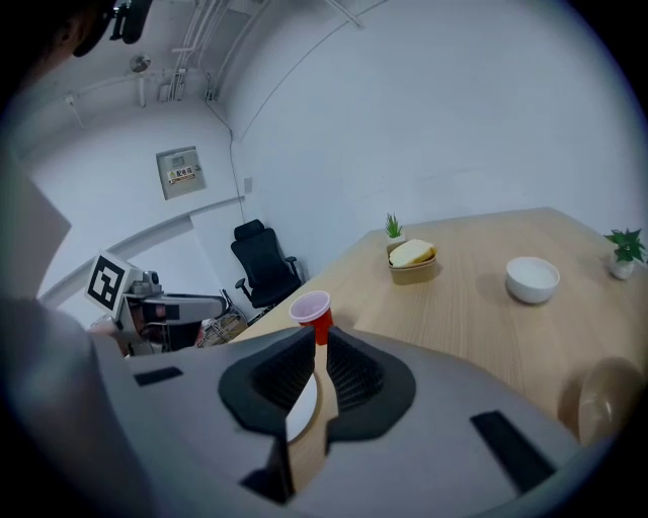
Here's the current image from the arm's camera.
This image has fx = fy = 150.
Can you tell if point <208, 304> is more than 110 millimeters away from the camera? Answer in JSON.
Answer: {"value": true}
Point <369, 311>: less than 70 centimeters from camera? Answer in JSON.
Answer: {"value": true}
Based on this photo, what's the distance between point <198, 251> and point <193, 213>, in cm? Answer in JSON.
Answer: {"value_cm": 41.7}
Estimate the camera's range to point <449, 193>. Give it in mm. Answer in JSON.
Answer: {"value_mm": 612}
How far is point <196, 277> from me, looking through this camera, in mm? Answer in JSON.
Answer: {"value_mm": 1388}
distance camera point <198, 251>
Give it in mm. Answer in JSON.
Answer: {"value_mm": 1415}
